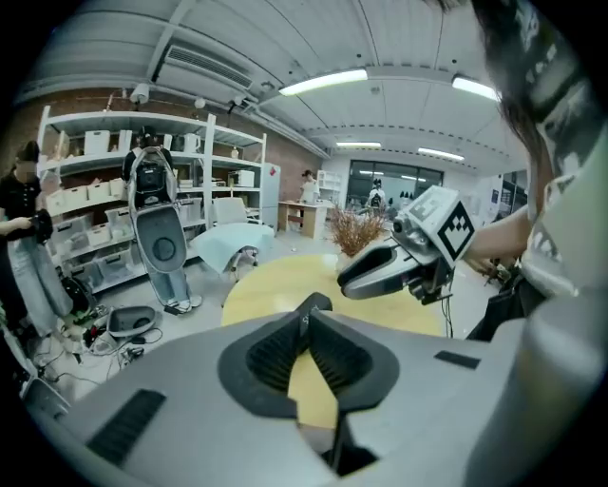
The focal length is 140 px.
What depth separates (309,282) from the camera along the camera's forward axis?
1.456 ft

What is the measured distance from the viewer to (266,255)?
7.281ft

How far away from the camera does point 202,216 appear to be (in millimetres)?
1619

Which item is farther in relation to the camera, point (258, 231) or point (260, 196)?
point (260, 196)

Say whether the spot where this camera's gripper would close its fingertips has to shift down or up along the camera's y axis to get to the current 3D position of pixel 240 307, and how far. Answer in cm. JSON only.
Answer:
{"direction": "down", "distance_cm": 11.0}

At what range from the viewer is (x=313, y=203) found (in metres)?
3.444

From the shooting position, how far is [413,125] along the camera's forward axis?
2.076m

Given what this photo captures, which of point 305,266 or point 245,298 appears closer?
point 245,298

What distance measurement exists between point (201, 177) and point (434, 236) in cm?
242.9

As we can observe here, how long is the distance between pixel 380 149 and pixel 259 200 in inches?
174.91

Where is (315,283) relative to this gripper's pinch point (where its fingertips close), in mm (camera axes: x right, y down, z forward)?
(25, 81, 328)

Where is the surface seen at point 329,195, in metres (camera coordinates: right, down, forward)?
(0.891, -1.700, 5.165)

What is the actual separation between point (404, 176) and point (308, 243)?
417.6 cm

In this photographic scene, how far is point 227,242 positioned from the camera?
2.909 feet

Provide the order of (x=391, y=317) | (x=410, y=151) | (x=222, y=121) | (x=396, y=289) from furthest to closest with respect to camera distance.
(x=410, y=151), (x=222, y=121), (x=391, y=317), (x=396, y=289)

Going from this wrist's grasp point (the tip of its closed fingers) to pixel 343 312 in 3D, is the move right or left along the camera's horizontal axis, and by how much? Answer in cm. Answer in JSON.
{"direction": "right", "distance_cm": 8.7}

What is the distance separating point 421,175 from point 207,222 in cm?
594.4

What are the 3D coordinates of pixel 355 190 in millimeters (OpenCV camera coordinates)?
(1861, -1855, 4961)

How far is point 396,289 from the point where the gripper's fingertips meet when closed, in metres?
0.113

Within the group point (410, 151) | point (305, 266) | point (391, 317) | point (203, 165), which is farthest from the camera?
point (410, 151)

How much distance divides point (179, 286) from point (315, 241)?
2.521 meters

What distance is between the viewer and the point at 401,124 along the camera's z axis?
220.2 cm

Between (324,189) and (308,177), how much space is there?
1924 mm

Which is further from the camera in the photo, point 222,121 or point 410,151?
point 410,151

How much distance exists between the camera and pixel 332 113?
245.5cm

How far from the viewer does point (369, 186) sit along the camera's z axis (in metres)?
4.692

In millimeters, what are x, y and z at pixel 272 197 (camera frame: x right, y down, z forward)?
(-638, -842, 2659)
